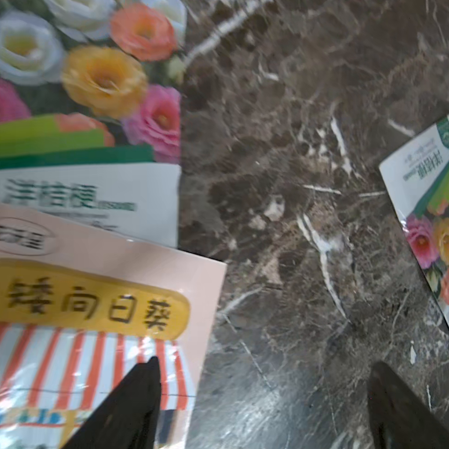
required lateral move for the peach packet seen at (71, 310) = Left.
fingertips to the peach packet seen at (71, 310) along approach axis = 4.1cm.
